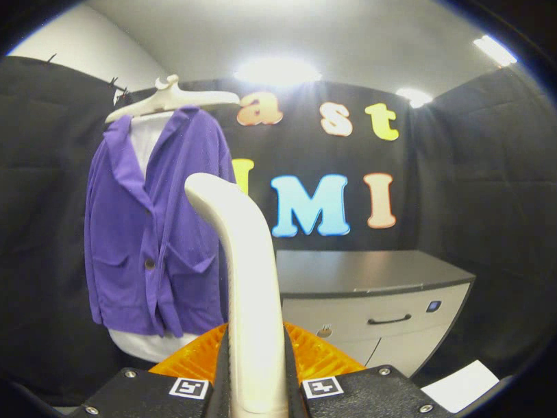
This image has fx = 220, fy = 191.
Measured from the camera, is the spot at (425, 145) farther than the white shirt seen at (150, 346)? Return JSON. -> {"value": true}
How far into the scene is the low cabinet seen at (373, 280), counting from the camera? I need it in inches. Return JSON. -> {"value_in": 17.3}
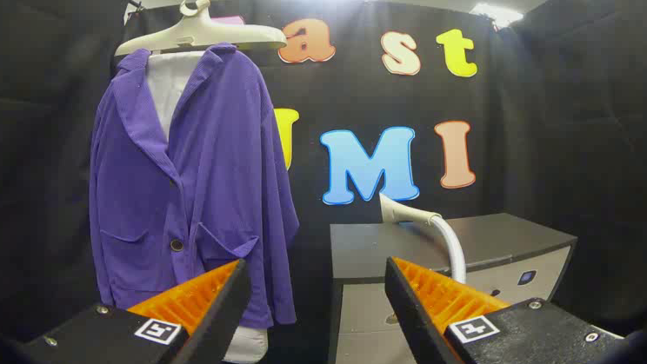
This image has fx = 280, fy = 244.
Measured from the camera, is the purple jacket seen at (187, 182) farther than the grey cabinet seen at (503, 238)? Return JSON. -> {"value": false}
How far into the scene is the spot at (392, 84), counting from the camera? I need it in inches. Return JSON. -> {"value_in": 40.3}
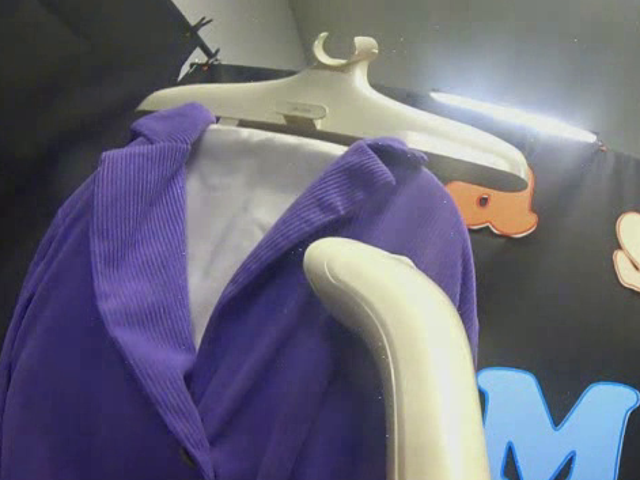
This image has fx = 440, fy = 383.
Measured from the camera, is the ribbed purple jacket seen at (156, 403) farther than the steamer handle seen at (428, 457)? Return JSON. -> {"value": true}
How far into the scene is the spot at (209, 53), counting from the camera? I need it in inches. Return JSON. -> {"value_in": 55.6}
